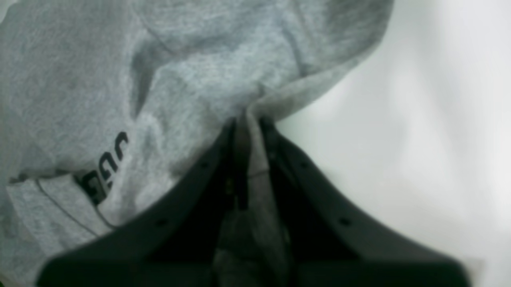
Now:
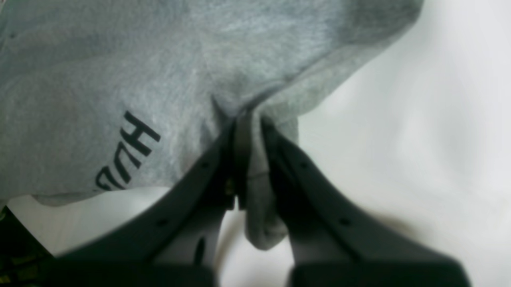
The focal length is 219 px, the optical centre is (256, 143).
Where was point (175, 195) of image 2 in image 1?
on the gripper
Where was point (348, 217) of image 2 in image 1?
on the gripper
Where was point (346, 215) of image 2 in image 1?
on the gripper
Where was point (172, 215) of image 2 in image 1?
on the gripper
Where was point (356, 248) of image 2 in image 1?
on the gripper
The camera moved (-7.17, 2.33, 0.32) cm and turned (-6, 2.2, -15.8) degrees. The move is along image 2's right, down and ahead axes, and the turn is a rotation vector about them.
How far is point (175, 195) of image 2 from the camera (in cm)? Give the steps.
Same point in image 1: it moves with the camera, so can't triangulate
Depth ≈ 6.7 cm
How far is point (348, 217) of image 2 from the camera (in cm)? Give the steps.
Same point in image 1: it moves with the camera, so can't triangulate
Depth ≈ 5.9 cm
